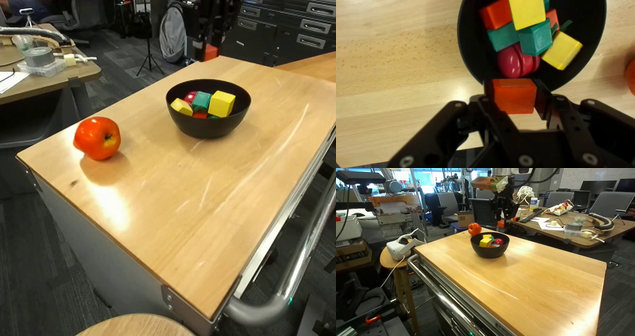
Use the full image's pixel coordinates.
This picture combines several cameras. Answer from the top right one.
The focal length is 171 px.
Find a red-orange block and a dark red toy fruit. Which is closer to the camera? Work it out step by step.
Red-orange block: pixel (515, 101), depth ≈ 15.0 cm
Dark red toy fruit: pixel (511, 62), depth ≈ 22.8 cm
Depths: 15.0 < 22.8
Closer to the camera: red-orange block
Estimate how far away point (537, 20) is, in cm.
18.3
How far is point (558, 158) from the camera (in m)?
0.077
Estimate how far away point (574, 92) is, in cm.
31.8
